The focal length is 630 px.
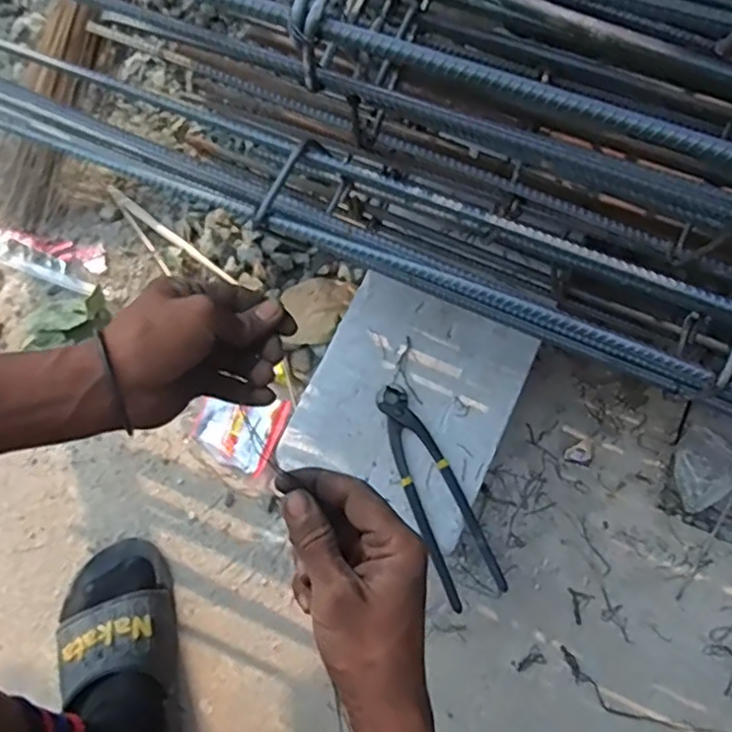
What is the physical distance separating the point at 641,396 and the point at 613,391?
32 millimetres

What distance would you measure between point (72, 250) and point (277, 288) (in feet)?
0.891

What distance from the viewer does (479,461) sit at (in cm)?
62.0

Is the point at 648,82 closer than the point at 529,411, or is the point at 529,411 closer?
the point at 648,82

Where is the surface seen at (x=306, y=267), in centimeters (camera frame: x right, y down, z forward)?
(-7.3, -12.0, 77.9)

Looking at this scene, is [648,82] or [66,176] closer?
[648,82]

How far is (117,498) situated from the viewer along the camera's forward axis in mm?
692

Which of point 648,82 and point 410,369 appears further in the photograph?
point 410,369

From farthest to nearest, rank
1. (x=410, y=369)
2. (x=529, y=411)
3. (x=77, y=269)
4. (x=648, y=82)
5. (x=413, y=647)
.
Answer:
(x=77, y=269) > (x=529, y=411) > (x=410, y=369) > (x=648, y=82) > (x=413, y=647)

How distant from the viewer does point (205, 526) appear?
67.8 cm

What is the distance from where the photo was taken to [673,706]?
59.3 centimetres

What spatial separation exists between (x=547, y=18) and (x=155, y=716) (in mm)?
636

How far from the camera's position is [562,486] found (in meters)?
0.685

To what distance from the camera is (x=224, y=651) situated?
62.9cm

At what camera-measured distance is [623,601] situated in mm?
638

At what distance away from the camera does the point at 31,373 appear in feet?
1.075

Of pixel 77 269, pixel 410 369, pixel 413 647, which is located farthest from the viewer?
pixel 77 269

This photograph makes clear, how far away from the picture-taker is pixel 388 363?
653 mm

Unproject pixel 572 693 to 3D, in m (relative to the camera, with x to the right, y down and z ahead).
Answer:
(0.197, 0.312, 0.606)

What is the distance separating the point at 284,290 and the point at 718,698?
61.7 centimetres

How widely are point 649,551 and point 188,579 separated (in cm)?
47.8

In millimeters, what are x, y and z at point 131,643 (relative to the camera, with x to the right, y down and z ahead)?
(-213, 253, 578)

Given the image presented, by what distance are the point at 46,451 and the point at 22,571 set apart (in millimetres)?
127
